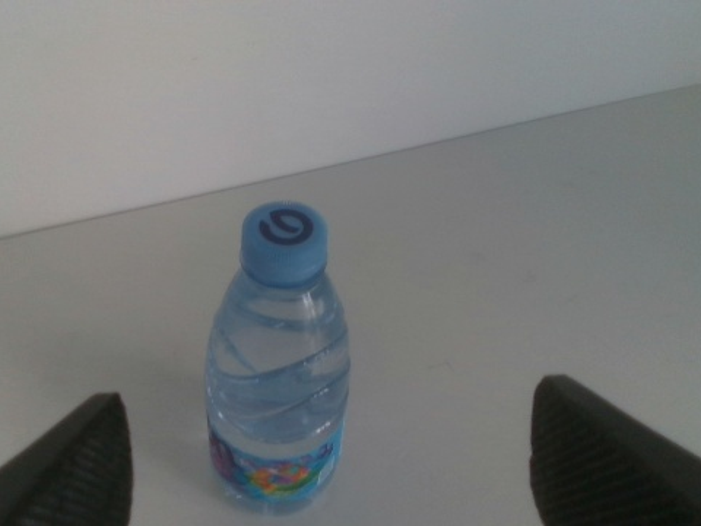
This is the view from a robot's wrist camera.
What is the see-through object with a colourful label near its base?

It is a plastic bottle.

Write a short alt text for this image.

A clear bottle with a blue cap on a light surface, seen between dark gripper fingers.

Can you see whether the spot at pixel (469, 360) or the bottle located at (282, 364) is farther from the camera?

the spot at pixel (469, 360)

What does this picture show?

A small clear plastic bottle with a blue cap stands on a plain pale surface, with two dark gripper fingers at the lower edges of the view.

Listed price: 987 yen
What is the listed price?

987 yen

